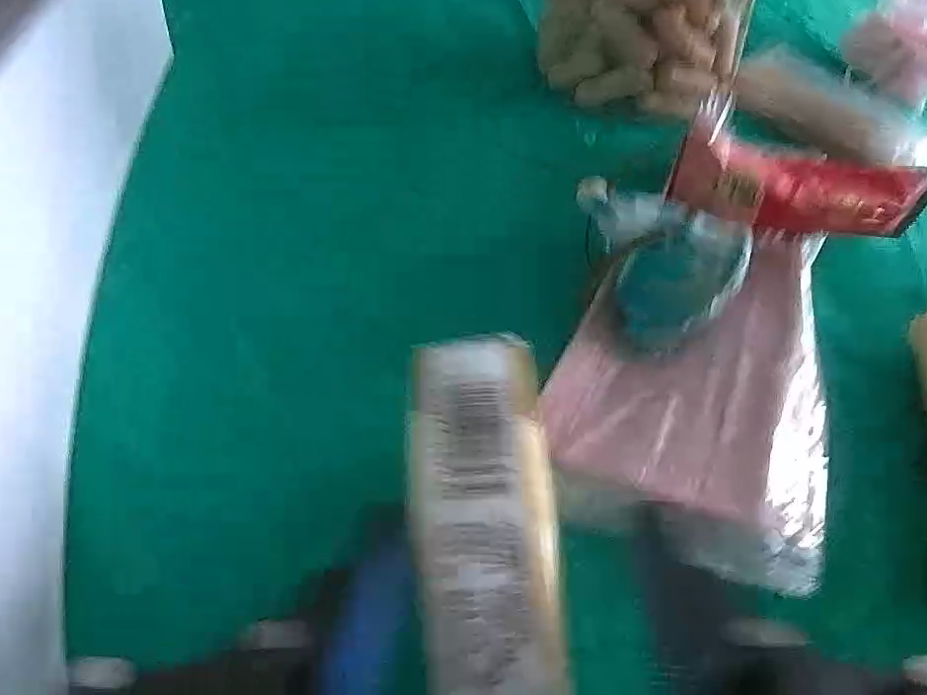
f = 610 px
(1) For a person facing the camera, which one is on their right, the barcode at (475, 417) or the long pink packet at (716, 430)?
Solution: the barcode
(2) Which way would you flick the long pink packet at (716, 430), left or right from the camera's view, to shrink its gap to the barcode?
Solution: left
